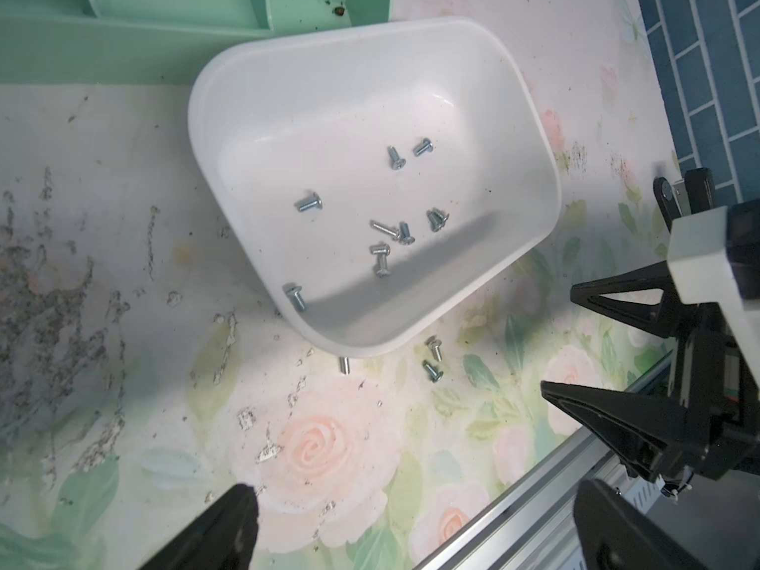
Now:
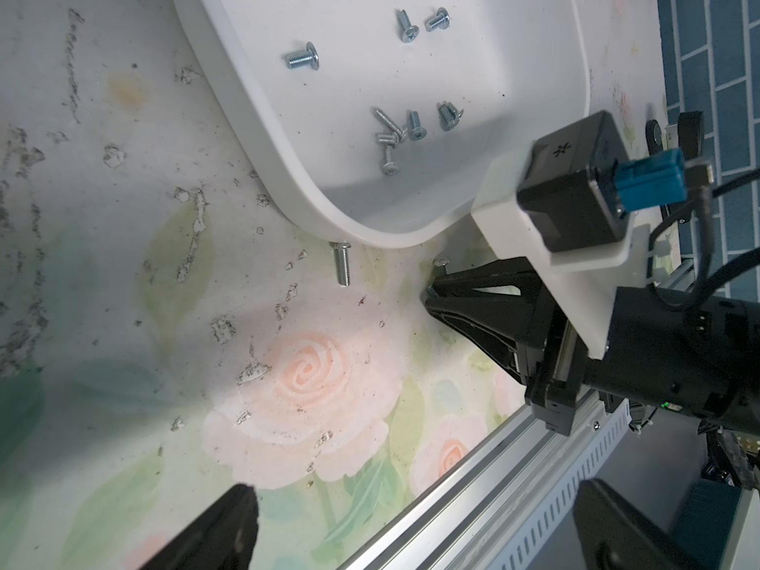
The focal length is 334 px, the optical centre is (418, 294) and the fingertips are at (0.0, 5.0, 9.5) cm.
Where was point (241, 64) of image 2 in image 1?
[240, 233]
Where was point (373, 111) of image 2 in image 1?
[372, 225]
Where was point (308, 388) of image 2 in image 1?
[314, 464]
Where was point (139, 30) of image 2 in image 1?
[194, 209]
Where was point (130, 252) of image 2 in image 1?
[181, 366]
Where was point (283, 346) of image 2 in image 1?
[294, 429]
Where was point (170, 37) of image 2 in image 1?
[215, 209]
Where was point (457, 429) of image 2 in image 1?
[457, 497]
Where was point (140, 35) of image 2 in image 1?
[195, 212]
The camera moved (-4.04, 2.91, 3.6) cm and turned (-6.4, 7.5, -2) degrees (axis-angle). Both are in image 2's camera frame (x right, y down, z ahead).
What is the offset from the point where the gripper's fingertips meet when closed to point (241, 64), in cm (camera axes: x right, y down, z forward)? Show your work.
Same point in image 1: (240, 233)
Lens distortion: small, but non-square pixels can throw off triangulation
Depth by eye ≈ 10.6 cm
Right of the camera ≈ -5.6 cm
Down from the camera ≈ -6.8 cm
Offset = (right, down, depth) − fingertips = (-5.6, -6.8, 10.6) − (0.0, 5.0, 9.5) = (-5.6, -11.8, 1.1) cm
Between the fingers? no
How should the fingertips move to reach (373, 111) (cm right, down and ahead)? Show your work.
Same point in image 1: (372, 225)
Lens distortion: small
Without the rotation = (372, 225) rotated by (6.4, -7.5, 2) degrees = (327, 180)
Disparity in y = 180 − 111 = 69 px
Pixels from centre = 180 − 294 = -114 px
Depth = (focal length × move down − pixels from centre × move ahead) ÷ disparity = (334 × 2.91 − (-114) × 3.6) ÷ 69 = (971.94 − (-410.4)) ÷ 69 = 1382.34 ÷ 69 = 20.0 cm
Right of the camera ≈ -2.7 cm
Down from the camera ≈ -10.3 cm
Offset = (right, down, depth) − fingertips = (-2.7, -10.3, 20.0) − (0.0, 5.0, 9.5) = (-2.7, -15.3, 10.5) cm
Between the fingers? no
